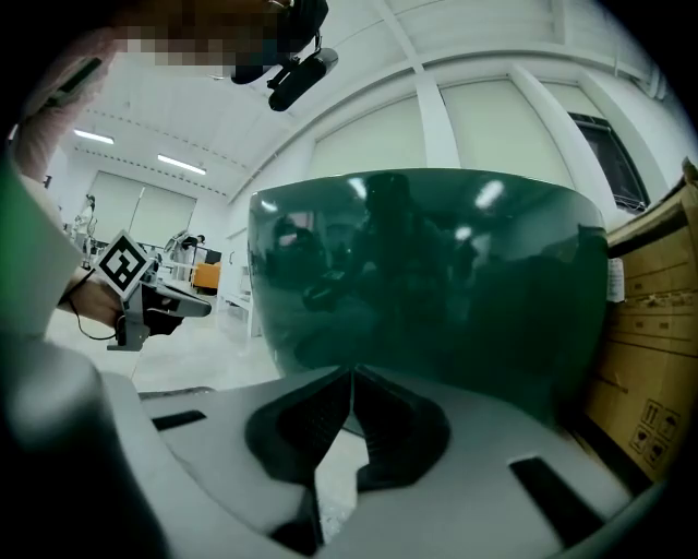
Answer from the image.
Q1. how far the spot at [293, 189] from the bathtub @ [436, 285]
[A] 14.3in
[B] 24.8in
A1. [A] 14.3in

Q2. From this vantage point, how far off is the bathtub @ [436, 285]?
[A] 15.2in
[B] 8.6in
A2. [B] 8.6in

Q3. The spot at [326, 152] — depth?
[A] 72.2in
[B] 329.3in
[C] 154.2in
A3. [A] 72.2in

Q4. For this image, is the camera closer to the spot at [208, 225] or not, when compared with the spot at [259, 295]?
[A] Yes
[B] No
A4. [B] No

